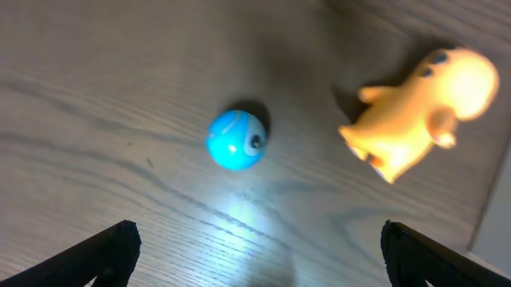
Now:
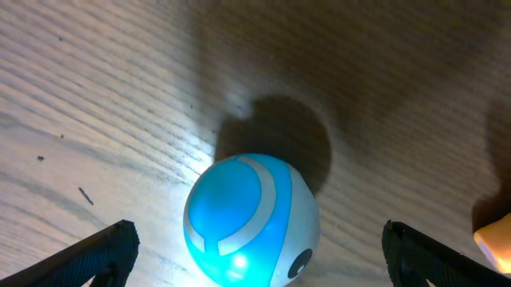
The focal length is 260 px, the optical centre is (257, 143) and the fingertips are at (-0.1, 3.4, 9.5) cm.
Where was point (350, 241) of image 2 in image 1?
[294, 166]
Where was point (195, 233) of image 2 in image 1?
[211, 133]
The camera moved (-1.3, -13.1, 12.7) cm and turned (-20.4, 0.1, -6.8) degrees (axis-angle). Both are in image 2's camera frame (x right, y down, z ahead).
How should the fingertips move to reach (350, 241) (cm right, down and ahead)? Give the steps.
Same point in image 1: (294, 166)
Lens distortion: small
Without the rotation = (294, 166) rotated by (20.4, -0.1, 6.8) degrees = (297, 76)
Shift in y = 76 - 241 = -165 px
Pixels from centre = 76 - 143 = -67 px
Depth = (focal length * move down - pixels from centre * move ahead) / shift = (260 * (-13.1) - (-67) * 12.7) / (-165) = (-3406 - (-850.9)) / (-165) = -2555.1 / (-165) = 15.5 cm
Right of the camera = (x - centre x) * depth / focal length = (350 - 257) * 15.5 / 260 = 5.5 cm
Down from the camera = (y - centre y) * depth / focal length = (241 - 143) * 15.5 / 260 = 5.8 cm
From the fingertips = (right, down, depth) - fingertips = (5.5, 5.8, 15.5) - (-0.1, 3.4, 9.5) = (5.6, 2.4, 6.0) cm
Is that point where the fingertips would close? no
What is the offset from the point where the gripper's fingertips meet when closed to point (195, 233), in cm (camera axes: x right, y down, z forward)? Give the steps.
Same point in image 1: (211, 133)
Lens distortion: small
Without the rotation = (211, 133) rotated by (20.4, -0.1, 6.8) degrees = (214, 29)
Shift in y = 29 - 233 = -204 px
Pixels from centre = 29 - 143 = -114 px
Depth = (focal length * move down - pixels from centre * move ahead) / shift = (260 * (-13.1) - (-114) * 12.7) / (-204) = (-3406 - (-1447.8)) / (-204) = -1958.2 / (-204) = 9.6 cm
Right of the camera = (x - centre x) * depth / focal length = (195 - 257) * 9.6 / 260 = -2.3 cm
Down from the camera = (y - centre y) * depth / focal length = (233 - 143) * 9.6 / 260 = 3.3 cm
From the fingertips = (right, down, depth) - fingertips = (-2.3, 3.3, 9.6) - (-0.1, 3.4, 9.5) = (-2.2, -0.1, 0.1) cm
Is that point where the fingertips would close? maybe
